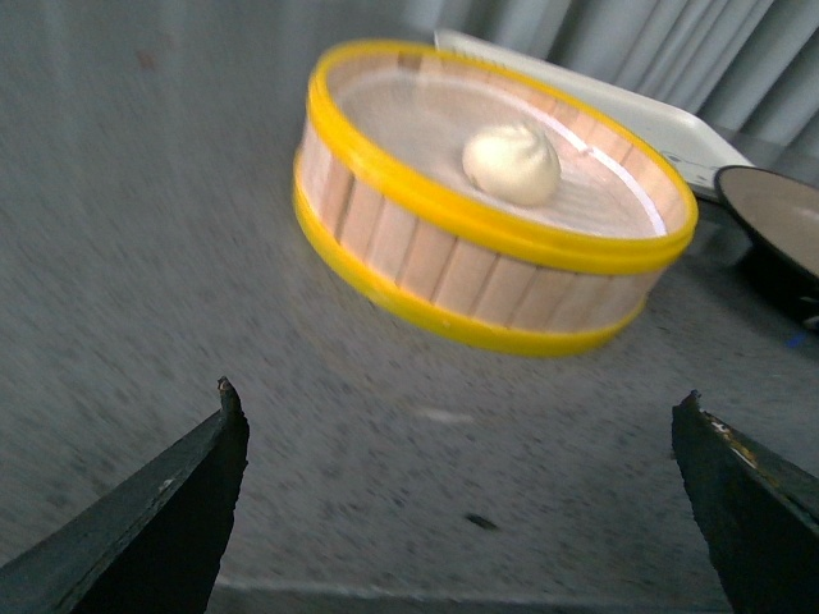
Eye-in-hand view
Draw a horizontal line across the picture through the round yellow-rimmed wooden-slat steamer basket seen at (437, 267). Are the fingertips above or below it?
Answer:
Below
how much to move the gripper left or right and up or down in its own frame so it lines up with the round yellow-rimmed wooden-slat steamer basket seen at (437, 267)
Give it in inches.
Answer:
right: 0.1, down: 0.8
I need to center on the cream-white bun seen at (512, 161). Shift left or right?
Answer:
right
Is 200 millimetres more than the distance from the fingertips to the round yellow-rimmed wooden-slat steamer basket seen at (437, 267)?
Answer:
Yes
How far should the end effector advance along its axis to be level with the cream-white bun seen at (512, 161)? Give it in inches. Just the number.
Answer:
7.9
